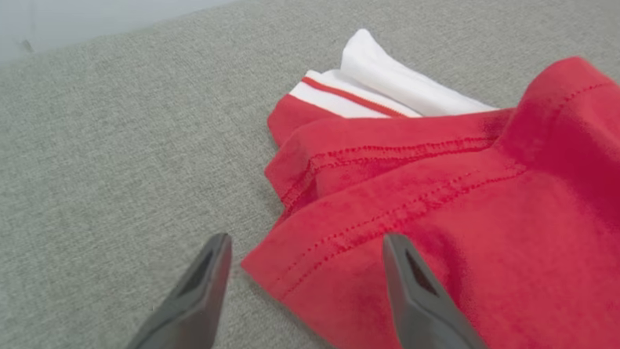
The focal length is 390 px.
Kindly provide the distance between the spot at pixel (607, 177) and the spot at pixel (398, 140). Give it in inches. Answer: The distance of the spot at pixel (607, 177) from the spot at pixel (398, 140) is about 2.9 inches.
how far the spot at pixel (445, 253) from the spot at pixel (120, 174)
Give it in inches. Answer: The straight-line distance between the spot at pixel (445, 253) and the spot at pixel (120, 174) is 4.9 inches.
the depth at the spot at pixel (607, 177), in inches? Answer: The estimated depth of the spot at pixel (607, 177) from the camera is 5.4 inches.
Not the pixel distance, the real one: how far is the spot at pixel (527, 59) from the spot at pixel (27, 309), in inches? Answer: Measured point to point, the spot at pixel (527, 59) and the spot at pixel (27, 309) are 10.5 inches apart.
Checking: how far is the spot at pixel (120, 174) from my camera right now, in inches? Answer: Relative to the camera, the spot at pixel (120, 174) sits at a depth of 5.8 inches.
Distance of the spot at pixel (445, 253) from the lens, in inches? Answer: The camera sees the spot at pixel (445, 253) at a depth of 5.3 inches.
